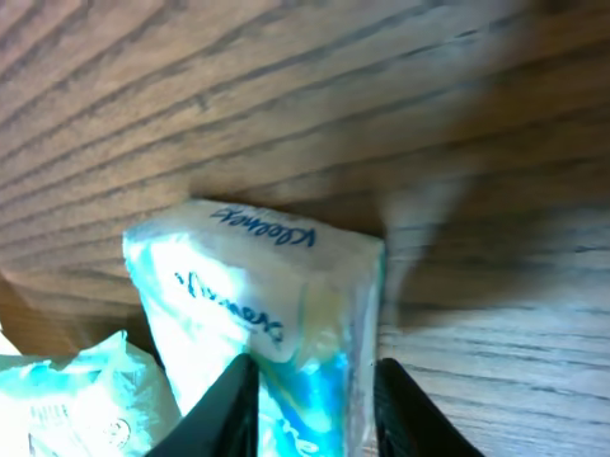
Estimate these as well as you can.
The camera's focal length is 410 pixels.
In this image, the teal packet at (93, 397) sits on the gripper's left.
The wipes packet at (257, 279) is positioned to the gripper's left.
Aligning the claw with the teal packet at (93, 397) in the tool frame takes 7.4 cm left and 3.2 cm down.
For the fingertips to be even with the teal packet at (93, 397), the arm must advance 2.3 cm.
